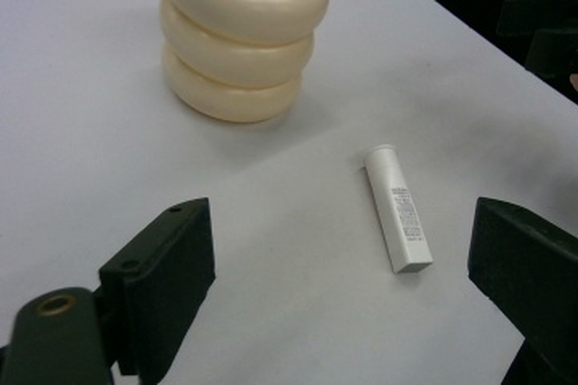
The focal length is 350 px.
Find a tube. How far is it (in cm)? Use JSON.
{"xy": [397, 206], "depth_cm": 22.9}
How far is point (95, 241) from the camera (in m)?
0.182
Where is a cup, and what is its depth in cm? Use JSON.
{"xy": [240, 56], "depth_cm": 20.7}
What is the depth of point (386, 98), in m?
0.336
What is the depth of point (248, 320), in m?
0.183
